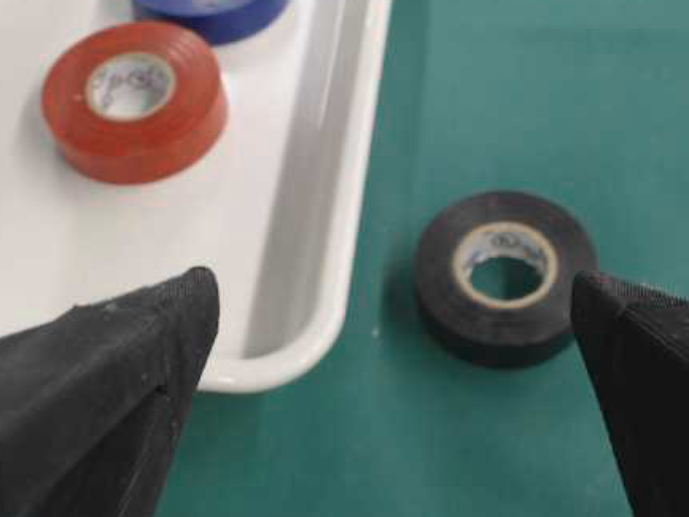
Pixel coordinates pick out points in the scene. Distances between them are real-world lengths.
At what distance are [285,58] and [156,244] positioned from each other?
0.11 m

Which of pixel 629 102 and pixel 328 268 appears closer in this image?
pixel 328 268

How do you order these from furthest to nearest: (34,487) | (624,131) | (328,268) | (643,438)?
(624,131)
(328,268)
(643,438)
(34,487)

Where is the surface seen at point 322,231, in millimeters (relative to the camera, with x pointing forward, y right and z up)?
(365, -8, 10)

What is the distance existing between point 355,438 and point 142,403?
21.9 cm

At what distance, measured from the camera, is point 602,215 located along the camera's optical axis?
0.40 meters

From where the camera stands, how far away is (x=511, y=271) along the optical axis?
387mm

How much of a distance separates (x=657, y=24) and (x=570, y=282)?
15.7cm

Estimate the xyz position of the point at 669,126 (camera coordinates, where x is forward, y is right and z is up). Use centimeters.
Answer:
(41.9, 13.6, 5.5)

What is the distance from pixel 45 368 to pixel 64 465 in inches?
0.44

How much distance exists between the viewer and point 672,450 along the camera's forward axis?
132 mm

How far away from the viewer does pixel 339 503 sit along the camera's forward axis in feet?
1.12

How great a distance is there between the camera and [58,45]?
468 mm

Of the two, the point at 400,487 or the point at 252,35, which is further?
the point at 252,35

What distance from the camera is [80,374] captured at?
11.1 cm

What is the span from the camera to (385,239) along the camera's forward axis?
399mm

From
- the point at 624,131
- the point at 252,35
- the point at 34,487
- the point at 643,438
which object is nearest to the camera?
the point at 34,487

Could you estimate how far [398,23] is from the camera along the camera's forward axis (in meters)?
0.46

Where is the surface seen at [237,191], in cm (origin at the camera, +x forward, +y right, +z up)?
(41.6, -4.4, 2.7)

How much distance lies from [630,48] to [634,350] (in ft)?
1.11

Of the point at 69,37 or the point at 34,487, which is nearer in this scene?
the point at 34,487

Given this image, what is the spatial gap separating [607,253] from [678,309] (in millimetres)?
260

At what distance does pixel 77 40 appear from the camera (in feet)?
1.54
